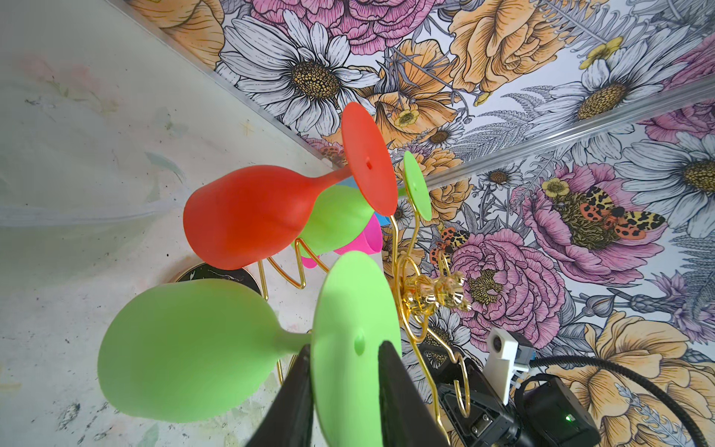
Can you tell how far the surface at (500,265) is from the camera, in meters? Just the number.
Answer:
0.773
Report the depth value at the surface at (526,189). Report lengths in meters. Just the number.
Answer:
0.785
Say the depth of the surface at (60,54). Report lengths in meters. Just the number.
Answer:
0.287
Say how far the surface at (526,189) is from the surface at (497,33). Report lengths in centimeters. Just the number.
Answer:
47.7
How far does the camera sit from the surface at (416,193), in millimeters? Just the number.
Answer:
271
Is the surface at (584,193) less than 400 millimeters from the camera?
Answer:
No.
